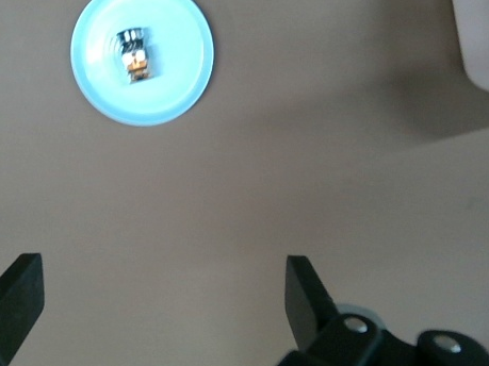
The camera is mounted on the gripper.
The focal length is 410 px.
vertical distance from gripper axis to the light blue plate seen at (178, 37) (gripper frame)? Reply in plain English.
Answer:
Approximately 14.0 cm up.
Is the gripper going to be short of the light blue plate even after moving 20 cm in the direction it points? Return a boolean.
Answer:
True
